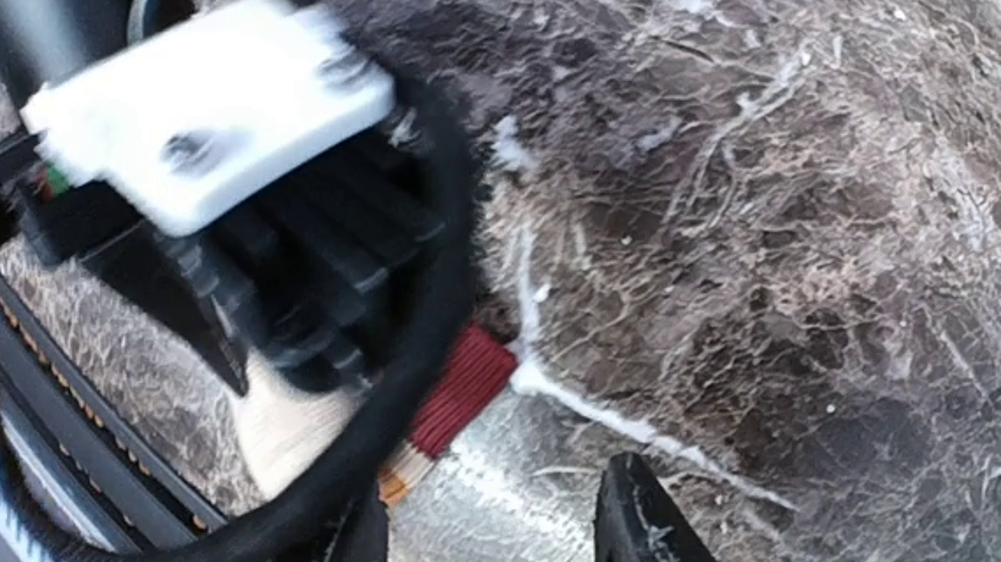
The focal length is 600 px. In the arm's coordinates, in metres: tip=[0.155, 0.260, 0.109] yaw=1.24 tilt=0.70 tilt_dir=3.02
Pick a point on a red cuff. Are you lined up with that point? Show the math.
Red cuff: pixel (462, 385)
Where the gripper would land if it went straight down: (551, 383)
Offset right in the image ≈ -0.026 m
Offset up in the image ≈ 0.001 m
Image right, in the arm's axes = (cos(yaw), sin(yaw)) = (cos(1.24), sin(1.24)) = (0.325, 0.946)
Image up, in the arm's axes = (-sin(yaw), cos(yaw)) = (-0.946, 0.325)
Move = offset right × image right + offset up × image up = -0.026 × (0.325, 0.946) + 0.001 × (-0.946, 0.325) = (-0.009, -0.024) m
Goal = tip + move = (0.155, 0.260) + (-0.009, -0.024) = (0.146, 0.236) m
Distance to move = √((-0.009)² + (-0.024)²) = 0.026 m
Lined up (within 0.02 m)? 0.026 ≥ 0.02, so no
